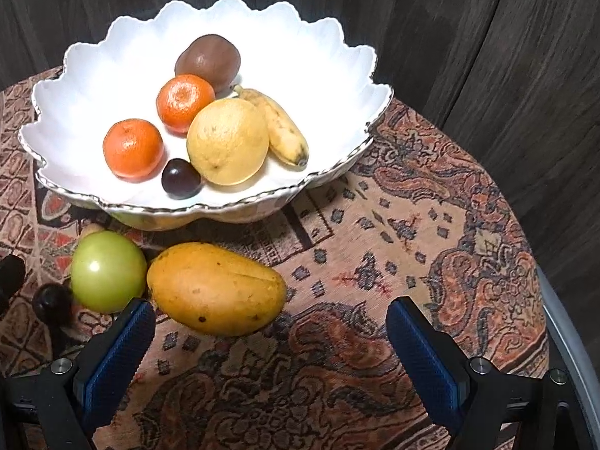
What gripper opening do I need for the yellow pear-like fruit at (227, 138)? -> 5 cm
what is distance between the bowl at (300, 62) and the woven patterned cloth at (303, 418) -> 29 cm
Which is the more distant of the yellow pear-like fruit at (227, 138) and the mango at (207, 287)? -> The yellow pear-like fruit
